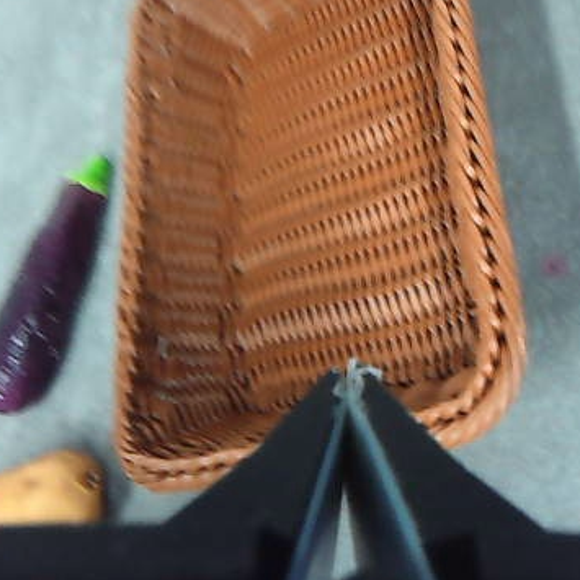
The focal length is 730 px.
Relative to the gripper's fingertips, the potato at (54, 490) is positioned 15.5 centimeters to the left, 18.4 centimeters down and 19.5 centimeters forward.
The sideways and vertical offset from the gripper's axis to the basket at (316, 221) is 1.9 centimeters to the left and 5.0 centimeters down.
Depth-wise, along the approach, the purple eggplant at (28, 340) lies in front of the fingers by 27.8 centimeters.
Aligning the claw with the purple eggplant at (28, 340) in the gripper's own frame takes 19.5 centimeters to the left and 14.2 centimeters down.
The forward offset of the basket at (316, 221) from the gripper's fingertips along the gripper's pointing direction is 23.3 centimeters.
